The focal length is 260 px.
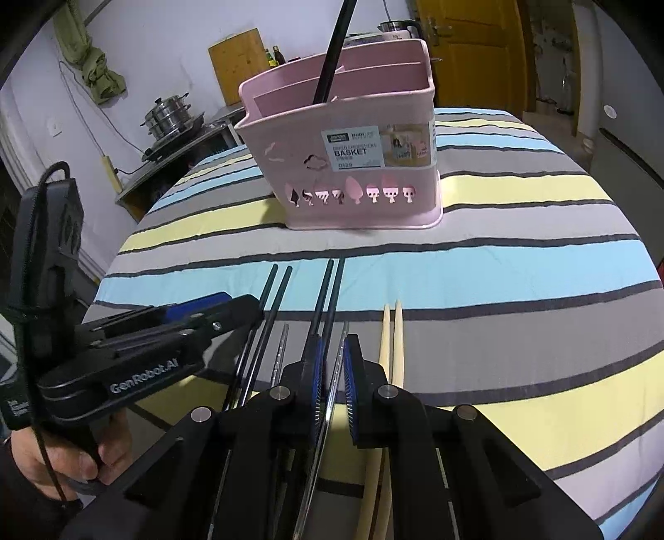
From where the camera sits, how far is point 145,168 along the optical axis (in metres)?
1.029

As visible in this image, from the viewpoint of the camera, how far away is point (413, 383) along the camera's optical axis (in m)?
0.122

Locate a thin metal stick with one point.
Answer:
(337, 366)

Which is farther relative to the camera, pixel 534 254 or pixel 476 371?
pixel 534 254

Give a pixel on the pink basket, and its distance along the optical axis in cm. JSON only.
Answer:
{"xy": [353, 137], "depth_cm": 14.7}

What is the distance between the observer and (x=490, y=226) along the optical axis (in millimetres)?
166

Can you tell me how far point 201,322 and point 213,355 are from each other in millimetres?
61

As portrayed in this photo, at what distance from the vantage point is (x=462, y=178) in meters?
0.211

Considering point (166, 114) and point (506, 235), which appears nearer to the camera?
point (506, 235)

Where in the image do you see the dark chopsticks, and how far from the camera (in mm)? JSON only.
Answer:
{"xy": [322, 298], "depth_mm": 172}

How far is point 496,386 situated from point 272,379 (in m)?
0.130

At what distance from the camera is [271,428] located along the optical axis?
6.1 centimetres

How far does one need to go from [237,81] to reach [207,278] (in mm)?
1482

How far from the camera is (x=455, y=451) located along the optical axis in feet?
0.177

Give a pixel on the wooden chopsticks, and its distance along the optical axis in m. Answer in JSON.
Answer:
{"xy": [398, 346], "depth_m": 0.135}

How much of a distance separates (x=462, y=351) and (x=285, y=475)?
119 mm

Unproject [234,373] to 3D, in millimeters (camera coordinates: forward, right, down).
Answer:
(156, -64, 64)

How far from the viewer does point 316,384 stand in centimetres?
8.3

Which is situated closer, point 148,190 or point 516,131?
point 516,131

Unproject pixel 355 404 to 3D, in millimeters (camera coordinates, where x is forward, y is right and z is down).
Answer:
(74, 8, 40)

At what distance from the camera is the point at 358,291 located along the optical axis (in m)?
0.168
